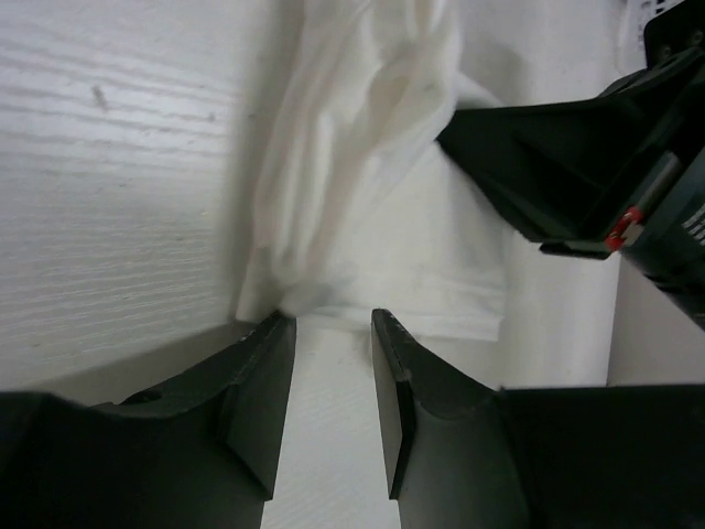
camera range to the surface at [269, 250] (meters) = 0.14
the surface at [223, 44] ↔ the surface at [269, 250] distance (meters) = 0.06
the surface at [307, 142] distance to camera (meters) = 0.14
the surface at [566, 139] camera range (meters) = 0.20
